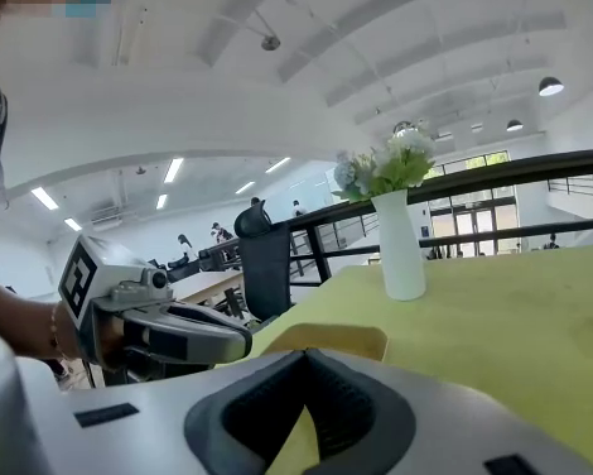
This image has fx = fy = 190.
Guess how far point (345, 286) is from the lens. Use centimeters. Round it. 56cm
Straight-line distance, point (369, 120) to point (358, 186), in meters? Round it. 5.52m
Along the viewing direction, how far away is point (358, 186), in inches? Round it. 14in
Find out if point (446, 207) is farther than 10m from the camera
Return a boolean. false
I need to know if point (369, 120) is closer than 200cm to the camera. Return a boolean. false
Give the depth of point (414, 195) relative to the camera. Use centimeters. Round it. 63cm
